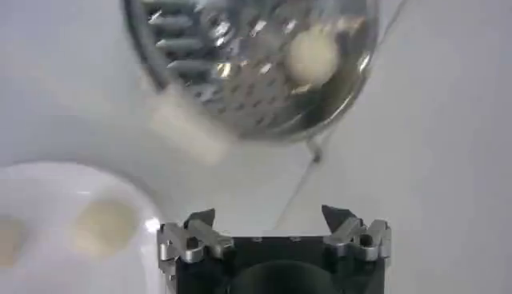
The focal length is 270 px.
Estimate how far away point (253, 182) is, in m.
0.51
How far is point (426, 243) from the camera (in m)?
0.42
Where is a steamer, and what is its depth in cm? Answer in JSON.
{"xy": [160, 55], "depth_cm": 27.4}
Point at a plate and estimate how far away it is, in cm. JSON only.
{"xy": [39, 192], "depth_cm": 34.9}
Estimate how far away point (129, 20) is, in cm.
25.9
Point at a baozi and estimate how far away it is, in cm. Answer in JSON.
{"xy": [313, 54], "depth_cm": 35.7}
